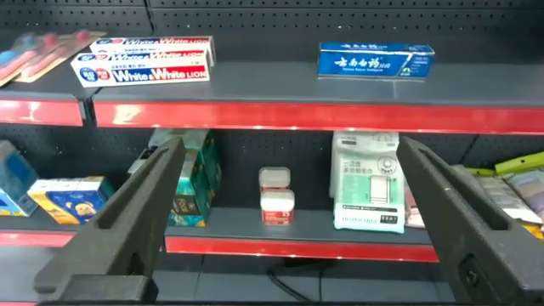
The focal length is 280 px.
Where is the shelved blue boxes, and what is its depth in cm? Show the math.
Pixel: (376, 61)
Endpoints: (318, 58), (431, 63)
Apparent size = sqrt((431 - 318)**2 + (63 - 58)**2) = 113 px
True size ~ 18.0 cm
Distance from the camera = focal length * true size / apparent size = 280 * 18.0 / 113 = 44.6 cm
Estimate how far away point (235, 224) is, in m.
0.737
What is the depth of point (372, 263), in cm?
105.9
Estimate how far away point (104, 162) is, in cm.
89.7
